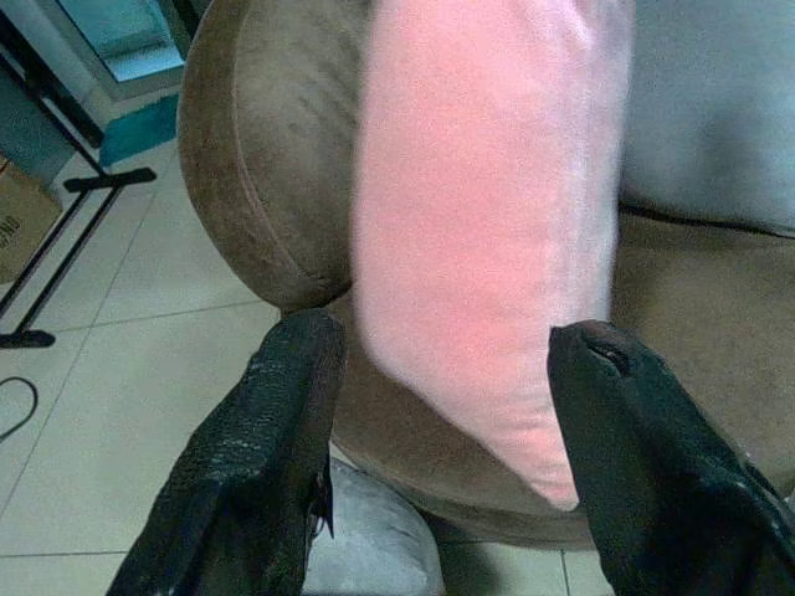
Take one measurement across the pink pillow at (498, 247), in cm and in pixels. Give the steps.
True span ~ 18.7 cm
Endpoints: (355, 236), (612, 256)
Span in the image = sqrt((612 - 355)**2 + (256 - 236)**2) = 258 px
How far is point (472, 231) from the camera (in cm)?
32.2
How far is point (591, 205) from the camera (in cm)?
32.0
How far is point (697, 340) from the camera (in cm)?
49.5
